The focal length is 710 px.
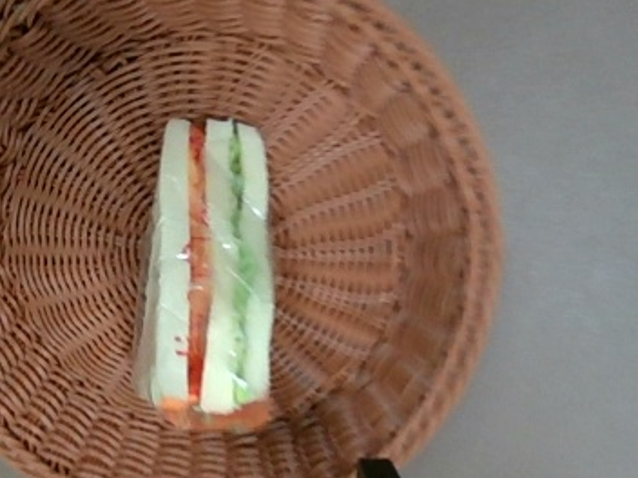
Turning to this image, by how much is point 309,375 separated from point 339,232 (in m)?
0.080

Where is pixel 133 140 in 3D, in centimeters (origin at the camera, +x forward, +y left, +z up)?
(36.0, 9.8, 5.2)

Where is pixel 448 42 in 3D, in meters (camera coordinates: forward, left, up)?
(0.354, -0.062, 0.097)

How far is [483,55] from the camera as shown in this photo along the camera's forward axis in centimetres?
35.5

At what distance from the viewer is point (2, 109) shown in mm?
342

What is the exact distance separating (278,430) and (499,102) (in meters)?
0.208

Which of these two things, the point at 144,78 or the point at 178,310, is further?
the point at 144,78

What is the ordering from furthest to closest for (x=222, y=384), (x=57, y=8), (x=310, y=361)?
(x=310, y=361) > (x=57, y=8) > (x=222, y=384)

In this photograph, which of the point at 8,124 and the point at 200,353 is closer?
the point at 200,353

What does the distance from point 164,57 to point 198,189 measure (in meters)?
0.082

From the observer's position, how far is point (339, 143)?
359 mm

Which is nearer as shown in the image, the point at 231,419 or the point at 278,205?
the point at 231,419

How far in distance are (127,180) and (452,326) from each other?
0.180 meters

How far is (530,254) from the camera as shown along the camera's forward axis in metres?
0.378

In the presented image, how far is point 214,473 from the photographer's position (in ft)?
1.230

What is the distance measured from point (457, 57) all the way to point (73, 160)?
203 millimetres

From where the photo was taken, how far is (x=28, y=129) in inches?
14.23

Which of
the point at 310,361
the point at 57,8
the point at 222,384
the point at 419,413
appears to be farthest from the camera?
the point at 310,361

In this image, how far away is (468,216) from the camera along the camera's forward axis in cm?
32.6

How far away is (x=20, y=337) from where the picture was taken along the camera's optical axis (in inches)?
14.89

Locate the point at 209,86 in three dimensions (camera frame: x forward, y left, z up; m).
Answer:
(0.352, 0.056, 0.078)

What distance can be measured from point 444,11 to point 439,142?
75 millimetres

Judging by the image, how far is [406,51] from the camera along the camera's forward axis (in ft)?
1.015
